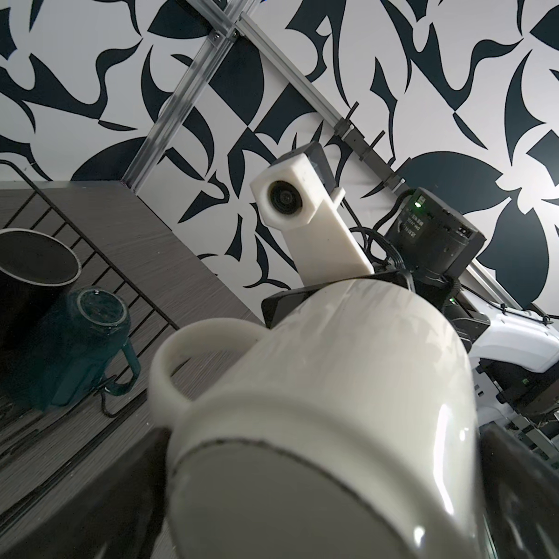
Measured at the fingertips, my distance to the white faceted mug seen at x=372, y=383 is 35 millimetres.
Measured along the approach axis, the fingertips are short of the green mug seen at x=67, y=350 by 171 millimetres.
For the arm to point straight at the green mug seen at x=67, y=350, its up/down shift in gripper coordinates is 112 millimetres down.
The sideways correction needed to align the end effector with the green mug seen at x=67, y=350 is 242 millimetres left.
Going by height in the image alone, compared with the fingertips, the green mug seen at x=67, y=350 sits higher.
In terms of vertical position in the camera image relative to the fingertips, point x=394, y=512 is further down.
